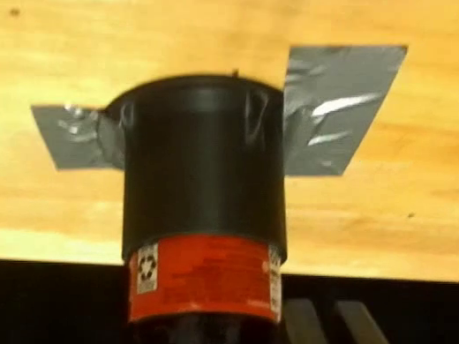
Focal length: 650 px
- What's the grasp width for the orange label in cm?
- 3.3 cm
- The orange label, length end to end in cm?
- 6.7 cm
